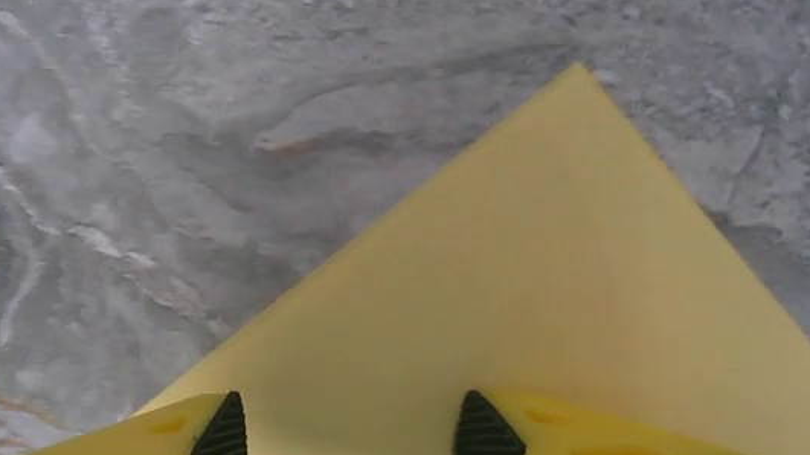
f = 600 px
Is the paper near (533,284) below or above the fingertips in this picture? above
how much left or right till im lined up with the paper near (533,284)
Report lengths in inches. 1 to the right
